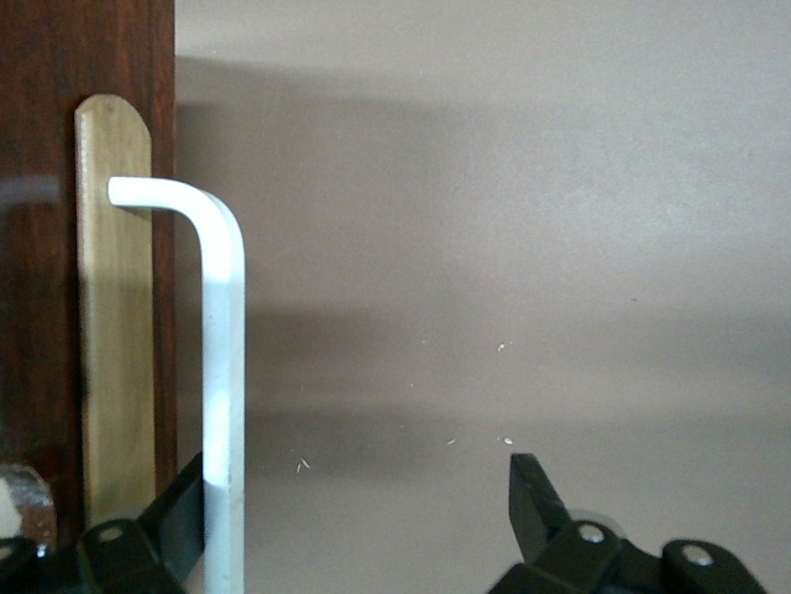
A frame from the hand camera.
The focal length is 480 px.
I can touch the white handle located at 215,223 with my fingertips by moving 37 mm to the left, 86 mm up and 34 mm back.
